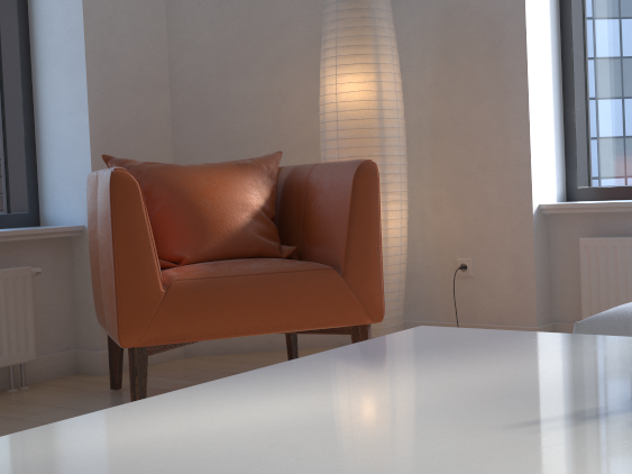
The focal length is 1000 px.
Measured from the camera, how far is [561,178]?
4.30m

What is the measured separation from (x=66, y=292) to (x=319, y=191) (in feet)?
4.11

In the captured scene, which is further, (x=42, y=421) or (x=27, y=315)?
(x=27, y=315)

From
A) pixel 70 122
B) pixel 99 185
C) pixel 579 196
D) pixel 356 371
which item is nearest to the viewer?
pixel 356 371

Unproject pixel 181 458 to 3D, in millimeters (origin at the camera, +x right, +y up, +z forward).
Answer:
(-132, -218, 986)

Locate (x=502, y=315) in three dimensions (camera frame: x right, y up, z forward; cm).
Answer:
(79, -33, 418)

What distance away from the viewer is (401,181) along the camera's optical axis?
397 cm

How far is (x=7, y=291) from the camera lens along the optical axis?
3711 mm

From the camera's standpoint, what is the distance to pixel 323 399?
1228 mm

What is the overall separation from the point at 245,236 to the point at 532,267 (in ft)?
4.43

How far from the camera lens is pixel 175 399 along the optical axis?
4.18ft

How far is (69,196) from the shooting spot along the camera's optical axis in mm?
4064

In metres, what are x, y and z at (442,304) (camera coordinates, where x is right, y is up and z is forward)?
(0.56, -0.30, 4.36)

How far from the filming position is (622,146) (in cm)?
429

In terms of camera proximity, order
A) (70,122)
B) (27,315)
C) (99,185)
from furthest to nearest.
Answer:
(70,122) > (27,315) > (99,185)

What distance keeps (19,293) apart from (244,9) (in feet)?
5.09

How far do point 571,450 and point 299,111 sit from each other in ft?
11.6

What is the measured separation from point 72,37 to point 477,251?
188 centimetres

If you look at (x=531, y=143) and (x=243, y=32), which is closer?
(x=531, y=143)

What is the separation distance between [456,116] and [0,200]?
1.95 m

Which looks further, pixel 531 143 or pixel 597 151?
pixel 597 151

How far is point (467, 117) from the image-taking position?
4222 mm

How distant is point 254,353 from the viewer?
172 inches
